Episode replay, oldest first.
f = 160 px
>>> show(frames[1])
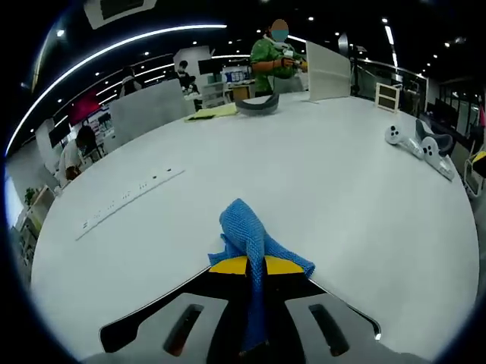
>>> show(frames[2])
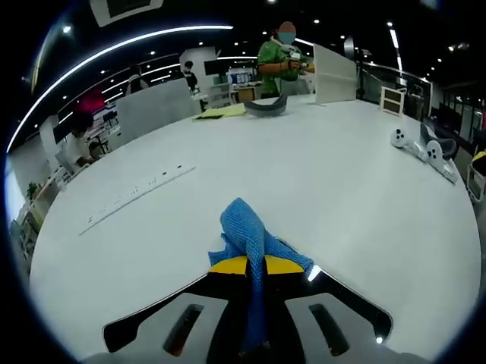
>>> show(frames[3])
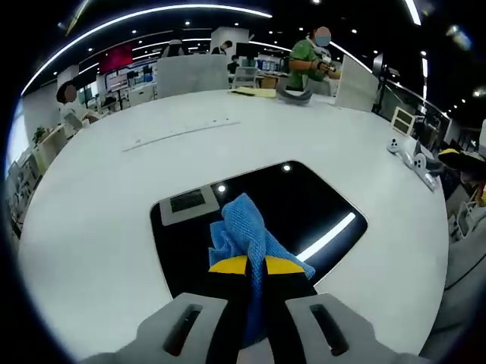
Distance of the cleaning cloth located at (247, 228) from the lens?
approx. 0.118 m
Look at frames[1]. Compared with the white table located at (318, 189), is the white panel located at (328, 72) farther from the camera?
yes
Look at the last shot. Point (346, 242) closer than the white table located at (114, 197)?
yes
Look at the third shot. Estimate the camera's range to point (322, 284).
approx. 0.117 m
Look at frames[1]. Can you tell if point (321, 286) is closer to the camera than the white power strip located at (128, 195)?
yes
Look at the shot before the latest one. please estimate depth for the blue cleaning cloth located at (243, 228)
approx. 0.120 m
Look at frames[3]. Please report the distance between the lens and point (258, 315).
approx. 0.074 m
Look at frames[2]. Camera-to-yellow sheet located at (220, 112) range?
approx. 0.665 m
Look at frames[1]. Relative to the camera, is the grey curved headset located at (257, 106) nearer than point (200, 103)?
yes
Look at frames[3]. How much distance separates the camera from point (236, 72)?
approx. 2.313 m
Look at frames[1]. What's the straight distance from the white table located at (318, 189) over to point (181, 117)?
approx. 0.876 m
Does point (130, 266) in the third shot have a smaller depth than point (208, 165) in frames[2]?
yes
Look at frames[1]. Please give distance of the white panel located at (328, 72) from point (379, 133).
approx. 0.681 m
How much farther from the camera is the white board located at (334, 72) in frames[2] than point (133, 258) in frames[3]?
0.608 m
